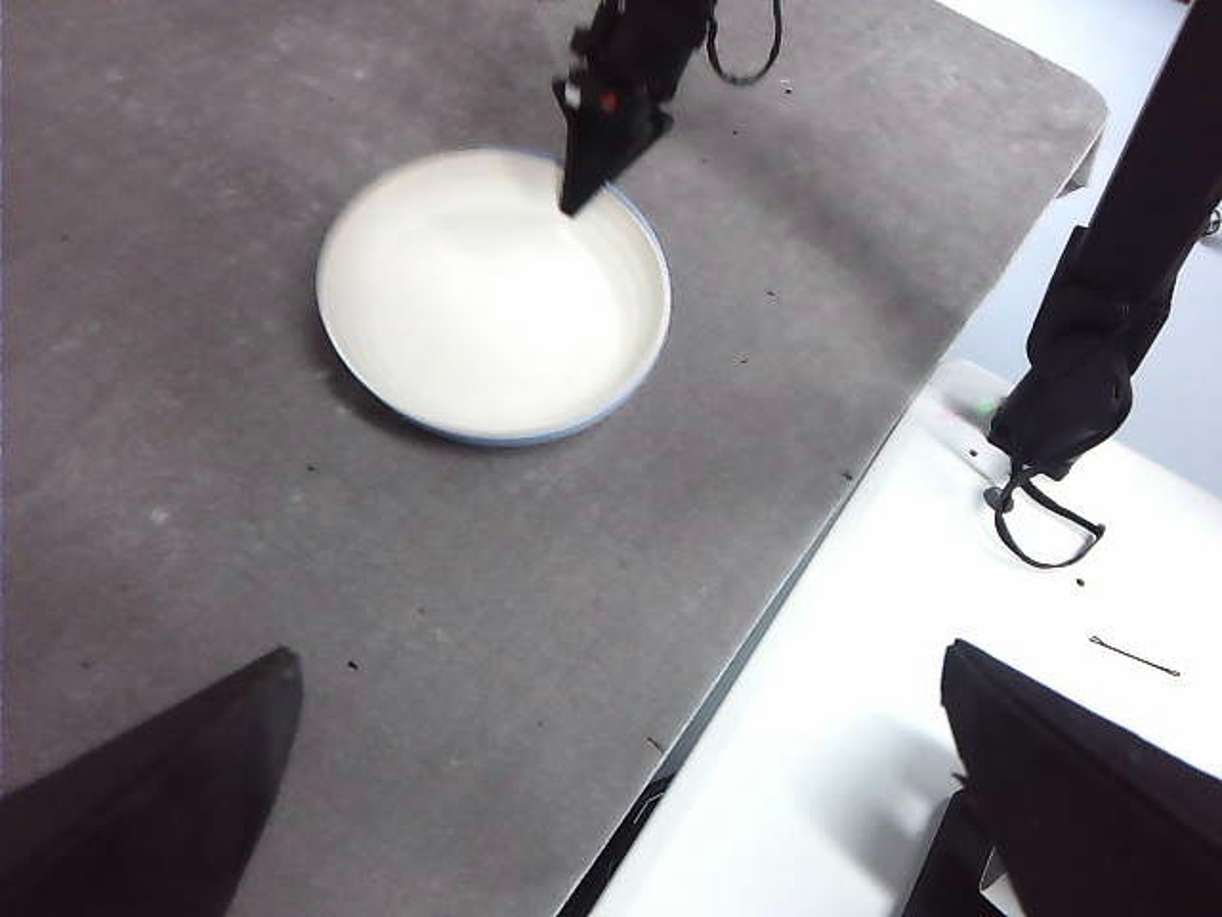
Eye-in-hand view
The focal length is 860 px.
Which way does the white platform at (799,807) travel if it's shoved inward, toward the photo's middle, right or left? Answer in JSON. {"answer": "left"}
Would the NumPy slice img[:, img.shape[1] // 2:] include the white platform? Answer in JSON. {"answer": "yes"}
